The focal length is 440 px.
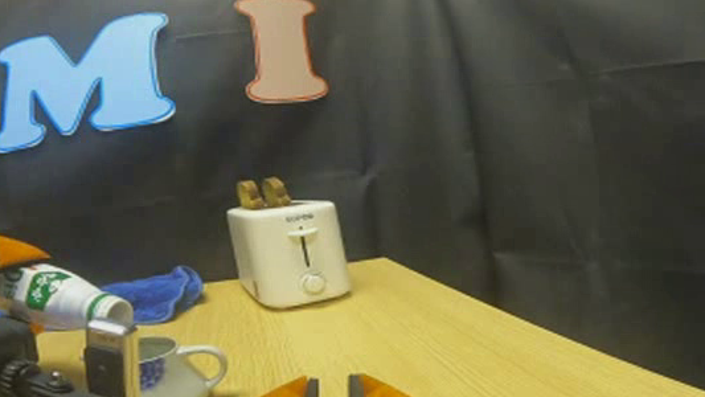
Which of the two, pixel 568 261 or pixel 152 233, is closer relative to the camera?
pixel 568 261

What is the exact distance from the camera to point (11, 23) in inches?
24.16

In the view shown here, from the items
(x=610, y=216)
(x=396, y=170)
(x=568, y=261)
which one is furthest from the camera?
(x=396, y=170)

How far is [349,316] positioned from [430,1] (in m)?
0.761

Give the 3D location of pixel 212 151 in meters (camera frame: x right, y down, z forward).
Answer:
(-0.254, -0.100, 0.739)

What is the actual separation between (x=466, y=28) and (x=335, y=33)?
27.7 centimetres

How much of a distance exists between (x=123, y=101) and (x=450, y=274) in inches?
28.49

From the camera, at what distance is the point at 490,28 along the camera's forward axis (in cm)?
70.5

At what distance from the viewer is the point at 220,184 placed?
2.458 feet

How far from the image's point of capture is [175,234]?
0.719 metres

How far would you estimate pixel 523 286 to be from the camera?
0.683 metres

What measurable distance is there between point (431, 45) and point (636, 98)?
0.454m

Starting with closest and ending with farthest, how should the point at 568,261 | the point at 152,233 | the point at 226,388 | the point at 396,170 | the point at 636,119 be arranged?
1. the point at 226,388
2. the point at 636,119
3. the point at 568,261
4. the point at 152,233
5. the point at 396,170

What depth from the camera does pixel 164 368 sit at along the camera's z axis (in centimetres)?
25.9

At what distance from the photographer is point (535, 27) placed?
620mm

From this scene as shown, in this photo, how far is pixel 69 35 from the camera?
64.9cm

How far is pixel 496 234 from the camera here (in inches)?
28.97

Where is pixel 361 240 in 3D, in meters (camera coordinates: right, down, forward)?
(0.020, 0.096, 0.857)

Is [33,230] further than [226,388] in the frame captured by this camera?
Yes

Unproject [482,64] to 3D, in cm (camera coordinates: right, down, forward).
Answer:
(24.4, -28.3, 72.8)

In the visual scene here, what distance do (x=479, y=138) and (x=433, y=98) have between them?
0.448 ft

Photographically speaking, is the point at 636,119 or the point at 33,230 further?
the point at 33,230

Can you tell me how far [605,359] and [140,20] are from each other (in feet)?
3.058
